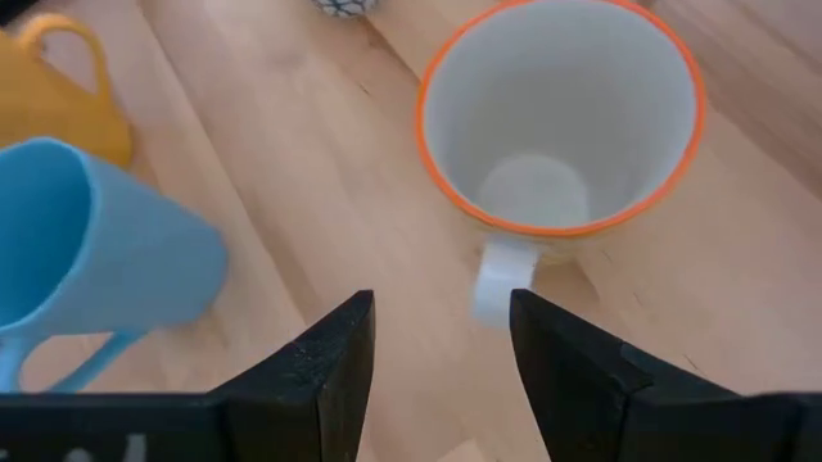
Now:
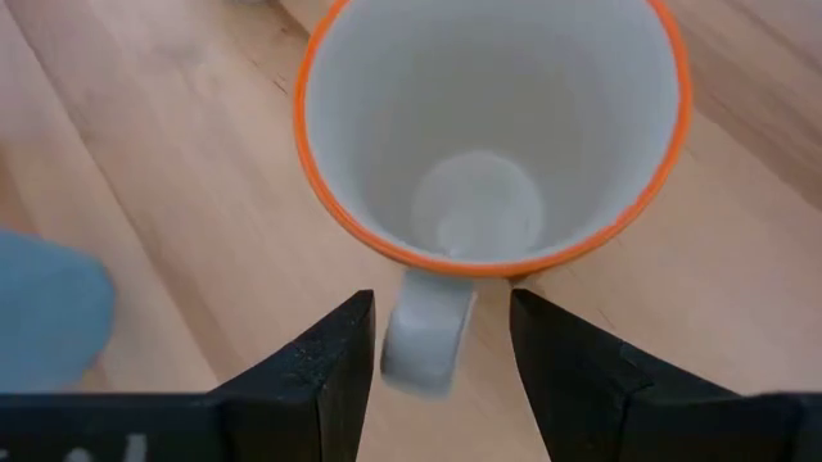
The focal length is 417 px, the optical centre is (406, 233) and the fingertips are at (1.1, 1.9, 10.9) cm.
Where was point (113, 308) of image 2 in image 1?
[226, 267]
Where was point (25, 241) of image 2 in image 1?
[153, 207]
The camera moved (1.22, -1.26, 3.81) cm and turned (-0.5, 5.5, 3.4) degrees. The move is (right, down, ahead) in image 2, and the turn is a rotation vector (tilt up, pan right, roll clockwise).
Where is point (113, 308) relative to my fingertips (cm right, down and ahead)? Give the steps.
Match in image 1: (226, 267)
Lens distortion: small
Corrected for the turn = (226, 267) rotated by (0.5, -5.5, -3.4) degrees = (179, 277)
Parallax in x = 179 - 113 = 66 px
Pixels from centre = 179 - 406 = -227 px
Depth = (focal length × move right - pixels from centre × move ahead) / parallax = (417 × 1.22 - (-227) × 3.81) / 66 = (508.74 - (-864.87)) / 66 = 1373.61 / 66 = 20.8 cm
Right of the camera ≈ -14.8 cm
Down from the camera ≈ 3.8 cm
Offset = (right, down, depth) - fingertips = (-14.8, 3.8, 20.8) - (1.1, 1.9, 10.9) = (-15.9, 1.9, 9.9) cm
Between the fingers? no
